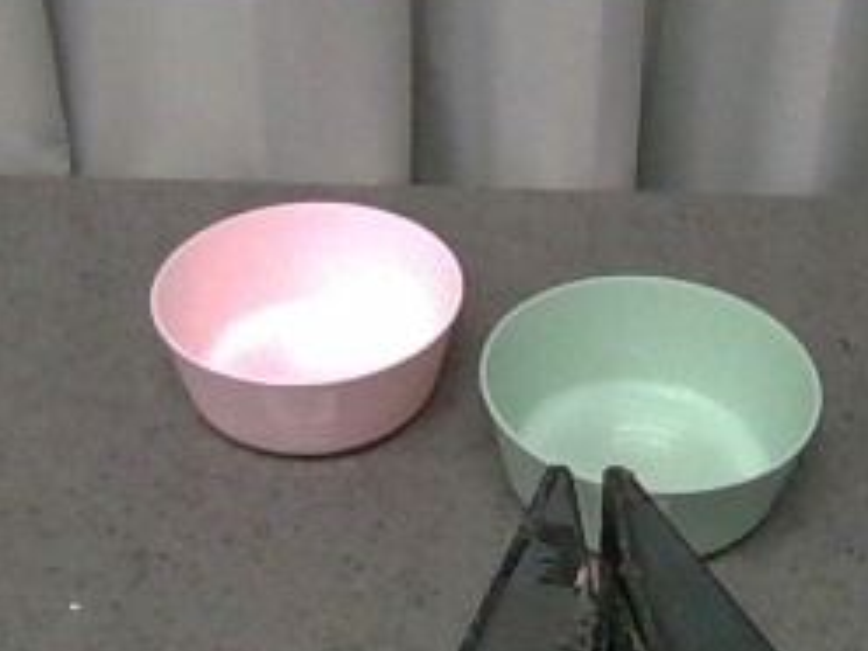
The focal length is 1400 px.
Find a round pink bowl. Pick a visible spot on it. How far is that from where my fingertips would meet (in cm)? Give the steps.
Where the fingertips would meet: at (545, 505), depth ~ 10.0 cm
Round pink bowl: at (306, 316), depth ~ 59.2 cm
Ahead = object depth - fingertip depth = 59.2 - 10.0 = 49.2 cm
Right of the fingertips ~ -6.3 cm
Down from the fingertips ~ 3.0 cm
Distance = sqrt(ahead**2 + right**2 + down**2) = sqrt(49.2**2 + (-6.3)**2 + 3.0**2) = 49.7 cm
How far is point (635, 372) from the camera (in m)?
0.55
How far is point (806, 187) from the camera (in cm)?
70.7
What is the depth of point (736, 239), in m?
0.66
